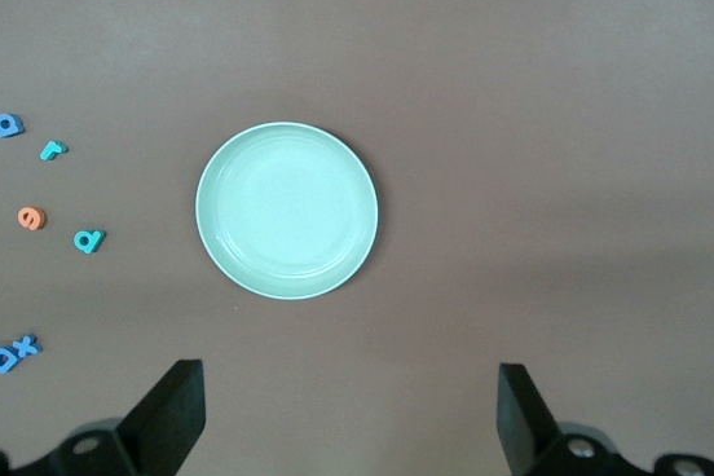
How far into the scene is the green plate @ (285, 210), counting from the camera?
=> 56.5 centimetres
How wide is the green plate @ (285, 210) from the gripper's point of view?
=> 19.9 centimetres
